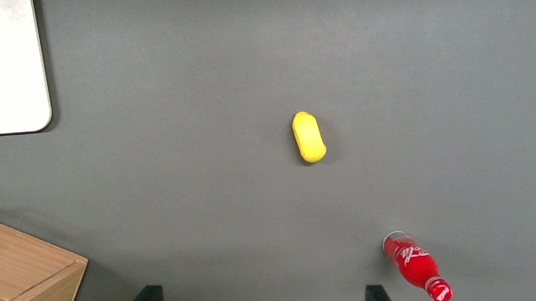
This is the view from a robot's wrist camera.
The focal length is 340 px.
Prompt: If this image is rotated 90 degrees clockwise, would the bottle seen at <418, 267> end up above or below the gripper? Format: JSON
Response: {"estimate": "below"}

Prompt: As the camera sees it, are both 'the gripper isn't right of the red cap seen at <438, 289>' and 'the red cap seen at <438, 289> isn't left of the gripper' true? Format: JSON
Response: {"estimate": "yes"}

